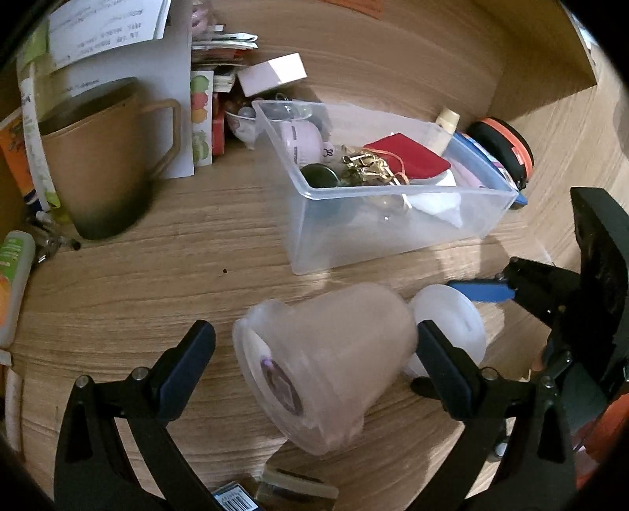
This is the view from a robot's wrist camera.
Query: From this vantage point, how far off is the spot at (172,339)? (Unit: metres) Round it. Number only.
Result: 0.12
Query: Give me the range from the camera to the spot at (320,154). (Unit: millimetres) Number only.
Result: 202
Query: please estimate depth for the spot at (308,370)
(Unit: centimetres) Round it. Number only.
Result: 8
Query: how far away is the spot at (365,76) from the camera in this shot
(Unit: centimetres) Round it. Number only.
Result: 29
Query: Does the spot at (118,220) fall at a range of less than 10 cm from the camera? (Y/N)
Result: N
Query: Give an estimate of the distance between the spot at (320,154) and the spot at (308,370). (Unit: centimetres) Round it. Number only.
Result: 18
